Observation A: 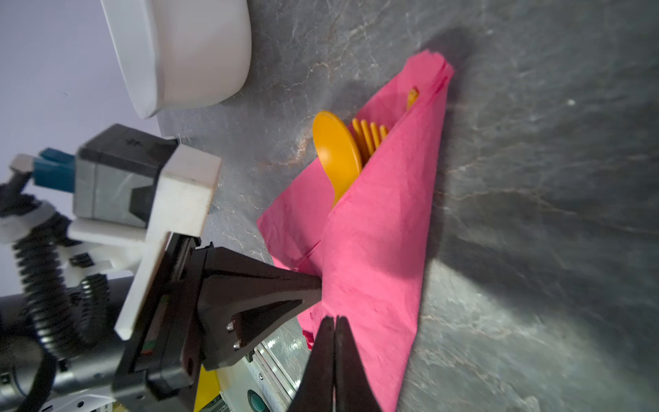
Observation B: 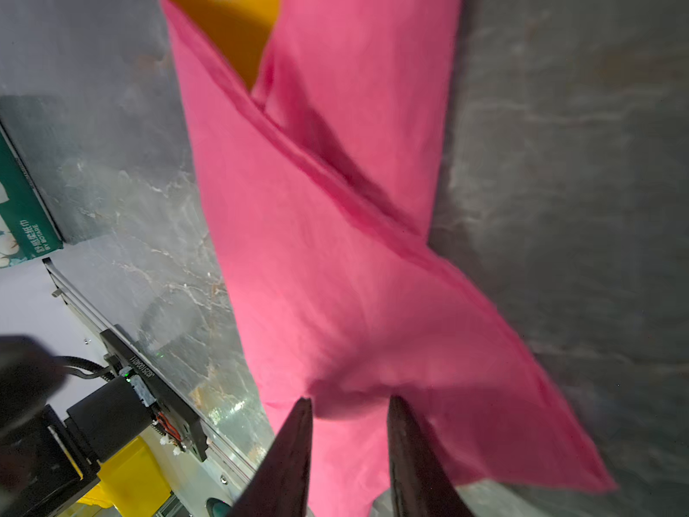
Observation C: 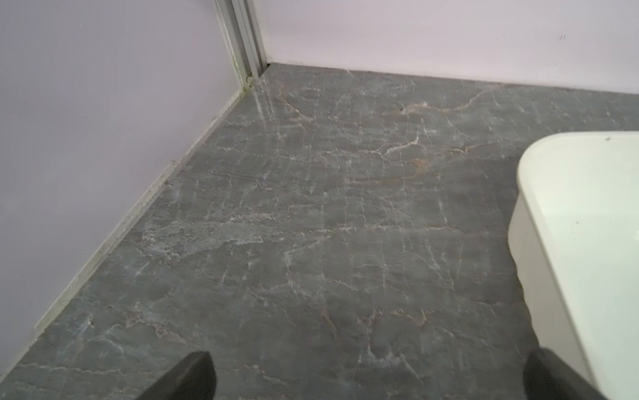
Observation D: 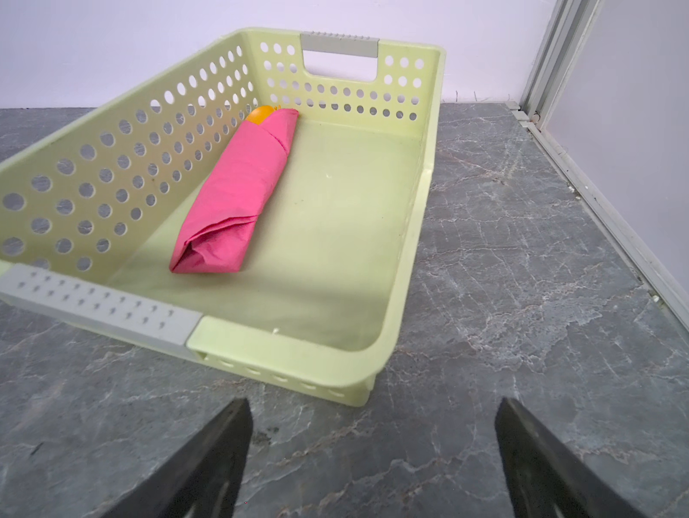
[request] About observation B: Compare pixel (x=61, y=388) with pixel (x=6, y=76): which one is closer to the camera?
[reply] Pixel (x=61, y=388).
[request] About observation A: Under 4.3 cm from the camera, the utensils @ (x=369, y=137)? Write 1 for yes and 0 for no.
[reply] 0
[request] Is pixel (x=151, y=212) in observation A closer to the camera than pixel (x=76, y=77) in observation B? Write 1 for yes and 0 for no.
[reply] 1
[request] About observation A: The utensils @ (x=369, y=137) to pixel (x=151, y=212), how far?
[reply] 9.5 cm.
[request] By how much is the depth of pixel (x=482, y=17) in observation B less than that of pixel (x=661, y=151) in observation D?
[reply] 18.4 cm.
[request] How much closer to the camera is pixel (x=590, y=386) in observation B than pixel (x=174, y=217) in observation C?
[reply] 22.5 cm.
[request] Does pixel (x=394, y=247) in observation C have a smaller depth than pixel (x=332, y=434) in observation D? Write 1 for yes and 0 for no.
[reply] 0
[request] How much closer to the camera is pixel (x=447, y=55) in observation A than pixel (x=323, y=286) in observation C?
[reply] 13.5 cm.
